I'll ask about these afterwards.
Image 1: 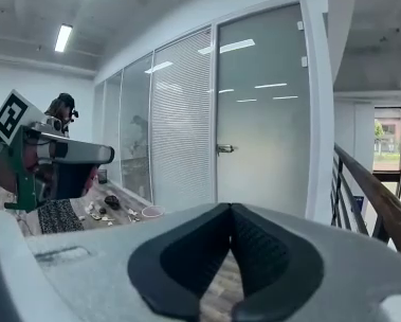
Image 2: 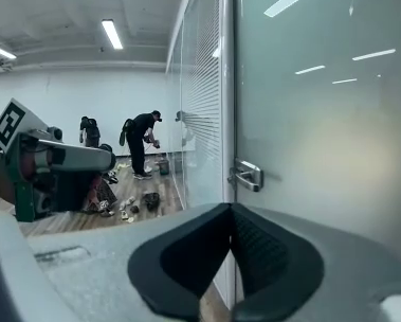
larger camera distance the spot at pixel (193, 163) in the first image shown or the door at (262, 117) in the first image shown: The spot at pixel (193, 163) in the first image shown
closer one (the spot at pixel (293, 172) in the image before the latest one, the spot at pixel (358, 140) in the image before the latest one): The spot at pixel (293, 172) in the image before the latest one
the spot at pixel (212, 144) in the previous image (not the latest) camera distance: 1.5 metres
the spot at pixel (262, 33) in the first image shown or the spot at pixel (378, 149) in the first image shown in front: The spot at pixel (262, 33) in the first image shown
